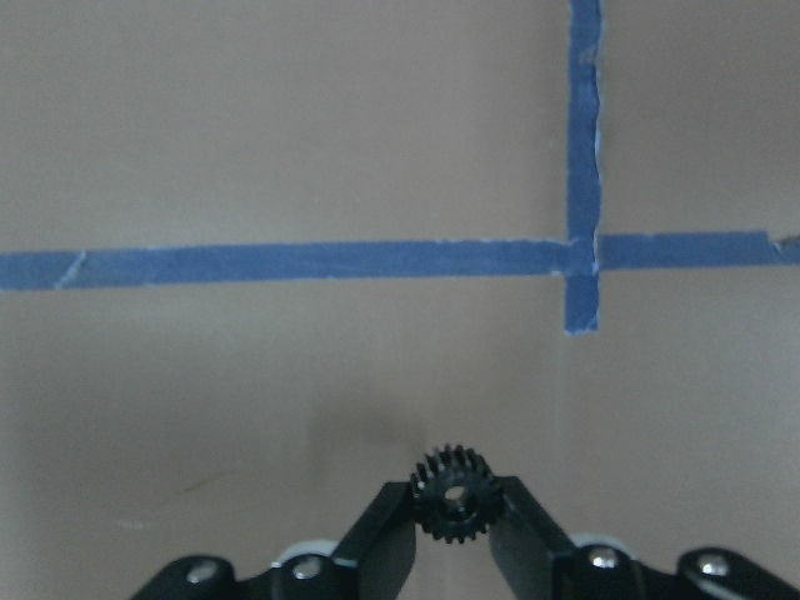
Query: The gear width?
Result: It measures about 2.1 cm.
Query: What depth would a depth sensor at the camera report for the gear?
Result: I'd estimate 14.2 cm.
